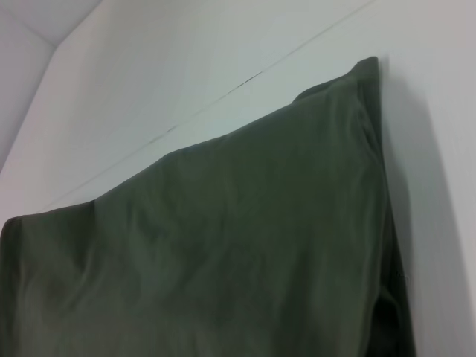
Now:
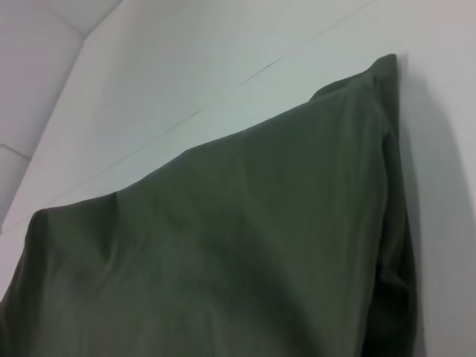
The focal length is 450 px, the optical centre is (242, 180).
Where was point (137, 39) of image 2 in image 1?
[108, 47]
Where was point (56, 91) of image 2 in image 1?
[26, 103]
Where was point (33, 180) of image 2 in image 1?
[4, 196]
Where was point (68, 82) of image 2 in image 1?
[39, 94]
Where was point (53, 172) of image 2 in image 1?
[24, 188]
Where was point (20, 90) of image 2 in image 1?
out of view
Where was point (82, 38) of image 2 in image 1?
[52, 47]
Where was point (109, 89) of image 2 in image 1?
[81, 99]
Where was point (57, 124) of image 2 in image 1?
[28, 137]
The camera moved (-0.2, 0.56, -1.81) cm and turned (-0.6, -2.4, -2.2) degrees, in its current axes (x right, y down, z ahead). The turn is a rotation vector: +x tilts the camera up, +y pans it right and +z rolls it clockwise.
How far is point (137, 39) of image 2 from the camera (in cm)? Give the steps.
Same point in image 1: (108, 47)
Lens distortion: small
Corrected for the turn = (108, 47) rotated by (0.6, 2.4, 2.2) degrees = (133, 39)
Shift in x = 133 - 137 = -4 px, too small to triangulate
Depth by eye ~ 85.6 cm
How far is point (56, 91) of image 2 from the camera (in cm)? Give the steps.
Same point in image 1: (26, 103)
Lens distortion: small
Corrected for the turn = (26, 103) rotated by (0.6, 2.4, 2.2) degrees = (51, 92)
Shift in x = 51 - 56 = -5 px, too small to triangulate
Depth by eye ~ 112.0 cm
